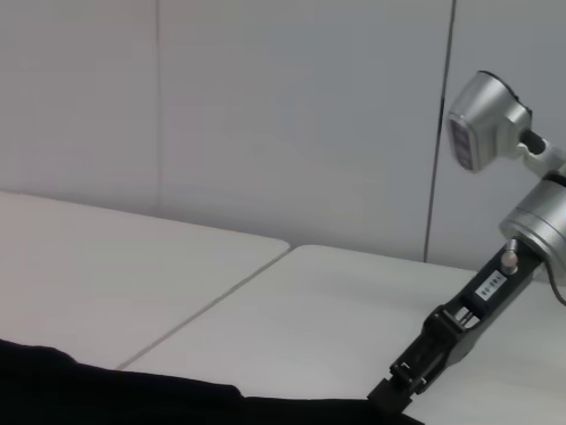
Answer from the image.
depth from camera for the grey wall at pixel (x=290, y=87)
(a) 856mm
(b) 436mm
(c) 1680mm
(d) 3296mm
(a)

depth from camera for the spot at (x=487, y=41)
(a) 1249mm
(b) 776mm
(b)

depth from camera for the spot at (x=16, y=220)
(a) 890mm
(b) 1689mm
(a)

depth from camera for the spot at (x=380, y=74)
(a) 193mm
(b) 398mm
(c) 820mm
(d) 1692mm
(c)

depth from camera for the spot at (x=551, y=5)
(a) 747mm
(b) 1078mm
(a)

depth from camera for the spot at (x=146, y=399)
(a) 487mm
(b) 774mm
(a)

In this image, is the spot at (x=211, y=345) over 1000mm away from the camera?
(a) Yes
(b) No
(b)

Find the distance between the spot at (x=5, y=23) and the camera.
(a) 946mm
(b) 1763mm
(a)

